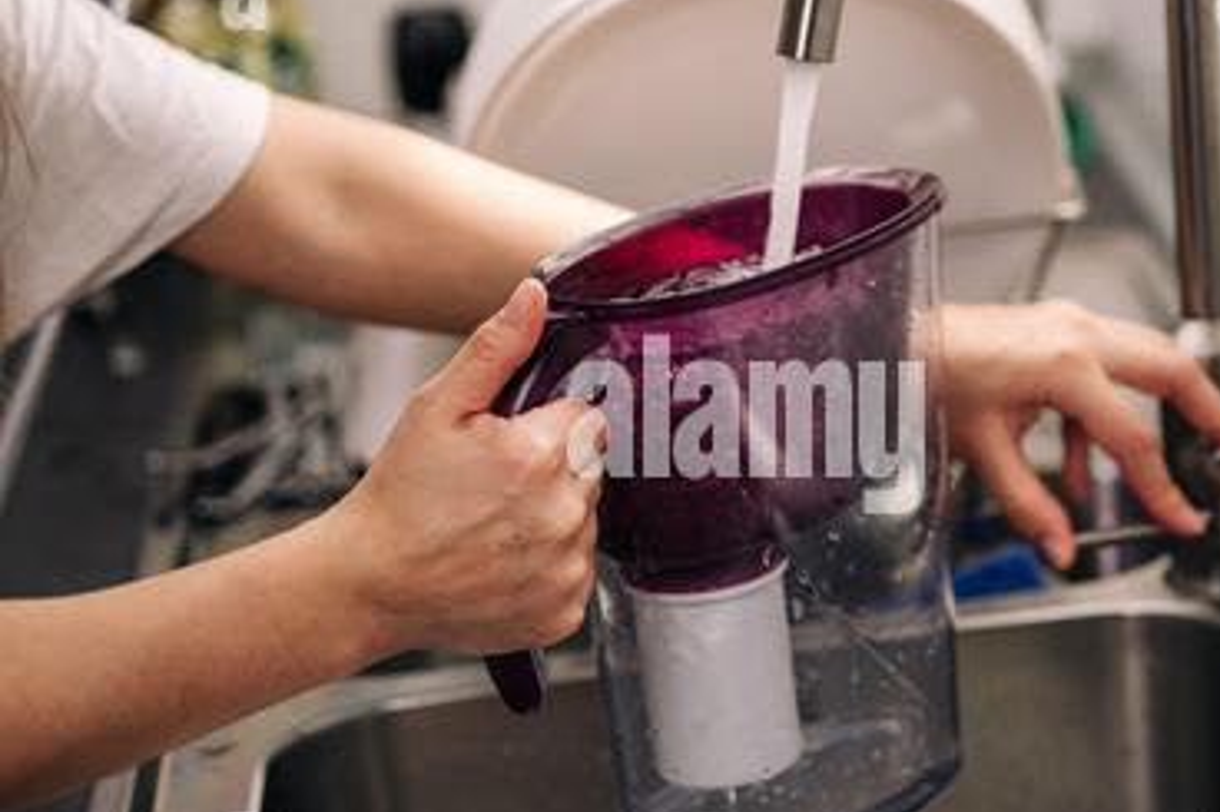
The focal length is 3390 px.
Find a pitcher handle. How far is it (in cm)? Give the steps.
Position in the image: (515, 402)
Endpoints: (515, 710), (551, 313)
Apparent size = √((551 - 515)² + (710 - 313)²) = 399 px
True size ≈ 13.3 cm
Distance from the camera = focal length × true size / apparent size = 3390 × 13.3 / 399 = 113.0 cm
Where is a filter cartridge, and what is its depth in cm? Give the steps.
Position in the image: (721, 684)
Endpoints: (711, 591), (731, 787)
Apparent size = √((731 - 711)² + (787 - 591)²) = 197 px
True size ≈ 6.6 cm
Distance from the camera = focal length × true size / apparent size = 3390 × 6.6 / 197 = 113.6 cm
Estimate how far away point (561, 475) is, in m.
1.085
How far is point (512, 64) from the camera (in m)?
1.358
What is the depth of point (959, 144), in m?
1.397
